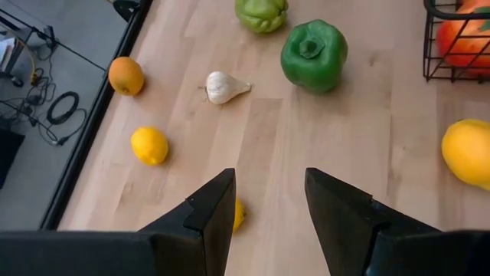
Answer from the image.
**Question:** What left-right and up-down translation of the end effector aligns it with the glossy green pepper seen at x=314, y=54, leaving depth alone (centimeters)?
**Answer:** right 6.7 and up 5.2

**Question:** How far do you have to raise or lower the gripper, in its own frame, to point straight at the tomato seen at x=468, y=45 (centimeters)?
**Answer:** up 6.1

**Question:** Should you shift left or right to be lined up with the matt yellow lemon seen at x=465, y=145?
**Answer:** right

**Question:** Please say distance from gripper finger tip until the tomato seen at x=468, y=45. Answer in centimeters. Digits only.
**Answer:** 28.6

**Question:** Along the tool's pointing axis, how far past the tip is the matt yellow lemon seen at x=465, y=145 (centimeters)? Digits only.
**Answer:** 12.0

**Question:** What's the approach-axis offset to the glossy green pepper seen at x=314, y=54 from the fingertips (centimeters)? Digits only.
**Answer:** 20.6

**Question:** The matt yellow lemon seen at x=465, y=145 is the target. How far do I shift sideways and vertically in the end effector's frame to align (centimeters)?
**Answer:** right 19.5 and down 2.8

